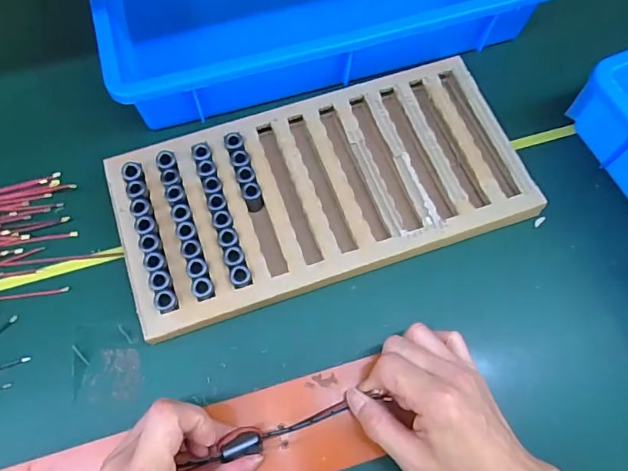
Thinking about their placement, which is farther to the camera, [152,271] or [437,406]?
[152,271]

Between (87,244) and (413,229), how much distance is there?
11.57 inches

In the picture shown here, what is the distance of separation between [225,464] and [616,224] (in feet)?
1.276

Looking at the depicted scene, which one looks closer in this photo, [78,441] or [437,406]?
[437,406]

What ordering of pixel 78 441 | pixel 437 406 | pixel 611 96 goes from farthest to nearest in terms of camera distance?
pixel 611 96 > pixel 78 441 > pixel 437 406

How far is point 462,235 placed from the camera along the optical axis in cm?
40.7

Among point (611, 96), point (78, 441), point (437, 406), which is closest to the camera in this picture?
point (437, 406)

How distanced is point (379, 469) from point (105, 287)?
26.7 centimetres

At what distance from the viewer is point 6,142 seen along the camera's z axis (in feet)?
1.819

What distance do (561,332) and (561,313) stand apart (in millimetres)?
17

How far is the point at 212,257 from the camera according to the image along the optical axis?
39.3 cm

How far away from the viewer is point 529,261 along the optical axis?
429 millimetres

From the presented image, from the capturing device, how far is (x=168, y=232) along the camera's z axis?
40.7 centimetres

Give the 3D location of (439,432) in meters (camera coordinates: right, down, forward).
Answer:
(0.080, 0.126, 0.305)

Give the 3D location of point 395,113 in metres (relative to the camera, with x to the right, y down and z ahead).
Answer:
(0.078, -0.117, 0.457)

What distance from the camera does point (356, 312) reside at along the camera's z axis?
399 mm

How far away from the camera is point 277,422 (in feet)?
1.169

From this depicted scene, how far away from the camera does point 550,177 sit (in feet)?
1.489

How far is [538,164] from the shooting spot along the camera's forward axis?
0.463m

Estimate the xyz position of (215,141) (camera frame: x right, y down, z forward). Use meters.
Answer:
(-0.091, -0.086, 0.432)

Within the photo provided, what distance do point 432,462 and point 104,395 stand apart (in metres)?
0.254

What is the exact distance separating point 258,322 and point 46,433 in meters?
0.184
